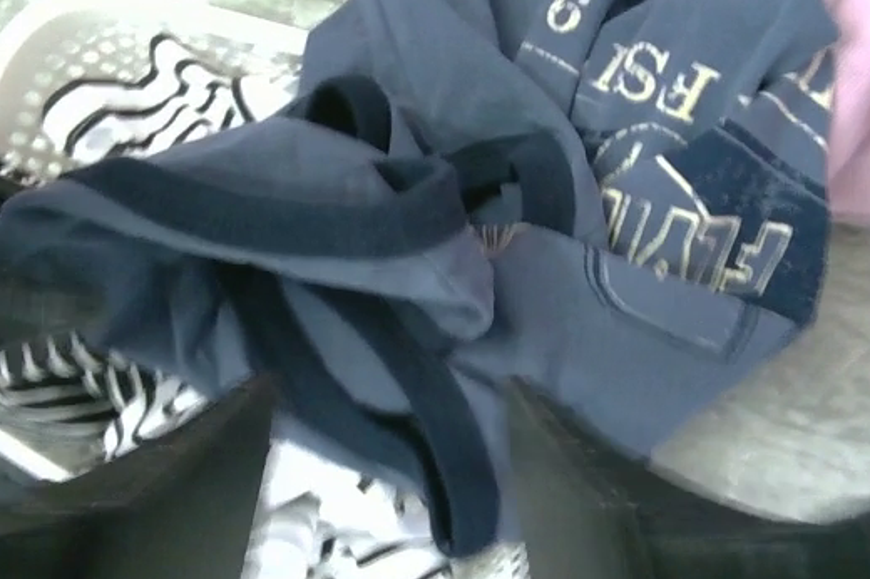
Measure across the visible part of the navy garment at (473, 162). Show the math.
Real size ≈ 20.6 cm
Edge pixels: (350, 0), (675, 429)
Size in pixels = √((675 - 350)² + (429 - 0)²) = 538 px
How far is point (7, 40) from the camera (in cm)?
32.9
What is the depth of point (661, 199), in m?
0.206
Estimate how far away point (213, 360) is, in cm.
23.2
